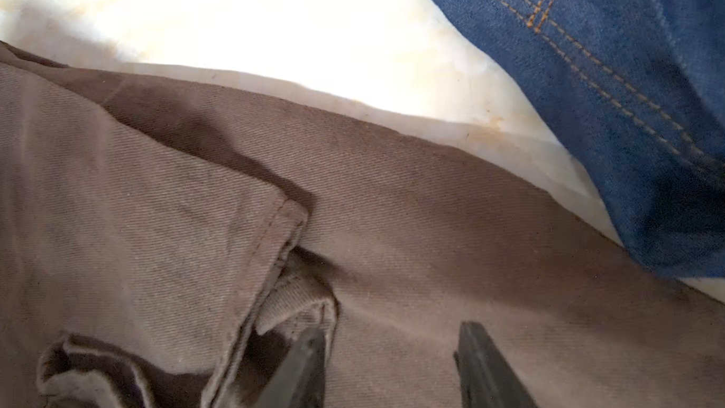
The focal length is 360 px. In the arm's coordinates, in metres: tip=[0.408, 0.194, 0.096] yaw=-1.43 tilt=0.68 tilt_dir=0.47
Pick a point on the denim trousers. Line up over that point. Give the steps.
Denim trousers: pixel (673, 7)
Spot straight below the gripper: (421, 307)
Gap right in the image ≈ 0.072 m
Gap up in the image ≈ 0.082 m
Image right, in the arm's axes = (cos(yaw), sin(yaw)) = (cos(-1.43), sin(-1.43)) = (0.140, -0.990)
Image up, in the arm's axes = (-sin(yaw), cos(yaw)) = (0.990, 0.140)
Move = gap right × image right + gap up × image up = 0.072 × (0.140, -0.990) + 0.082 × (0.990, 0.140) = (0.091, -0.060) m
Goal = tip + move = (0.408, 0.194) + (0.091, -0.060) = (0.499, 0.134) m
Distance to move = √(0.091² + (-0.060)²) = 0.109 m
Lined up before moving (within 0.02 m)? 0.109 ≥ 0.02, so no
